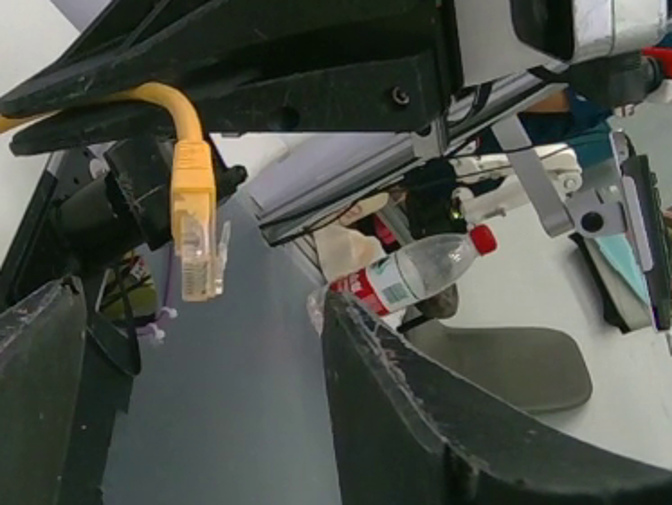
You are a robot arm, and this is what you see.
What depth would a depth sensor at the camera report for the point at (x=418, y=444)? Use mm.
Approx. 79 mm.
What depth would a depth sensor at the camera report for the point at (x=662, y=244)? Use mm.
Approx. 689 mm.
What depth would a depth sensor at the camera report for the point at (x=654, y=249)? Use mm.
Approx. 687 mm.
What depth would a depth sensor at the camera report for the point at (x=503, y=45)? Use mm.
Approx. 227 mm.
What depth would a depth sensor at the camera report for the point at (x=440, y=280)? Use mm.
Approx. 908 mm.
